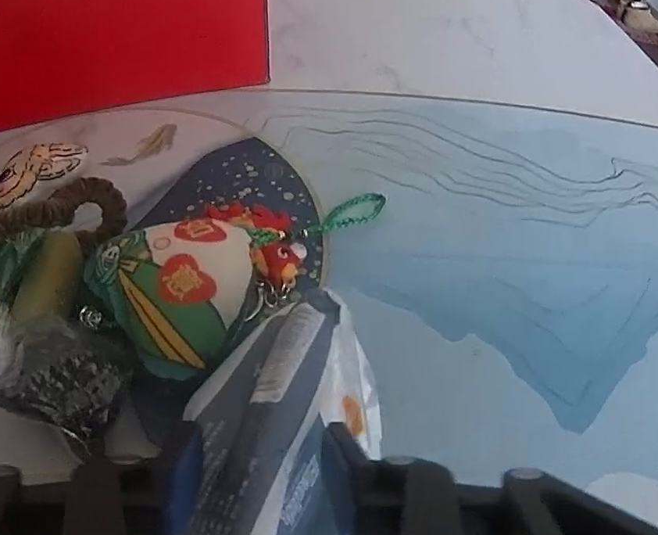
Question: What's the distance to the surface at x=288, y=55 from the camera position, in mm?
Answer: approximately 404 mm

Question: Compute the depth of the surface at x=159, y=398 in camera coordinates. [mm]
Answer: approximately 209 mm

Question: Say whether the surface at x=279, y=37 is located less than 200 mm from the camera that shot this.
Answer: nope

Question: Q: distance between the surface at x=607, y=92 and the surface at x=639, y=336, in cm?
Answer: approximately 23.9 cm

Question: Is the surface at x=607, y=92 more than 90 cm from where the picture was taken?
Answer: nope

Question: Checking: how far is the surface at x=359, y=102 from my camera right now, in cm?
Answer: approximately 36.5 cm

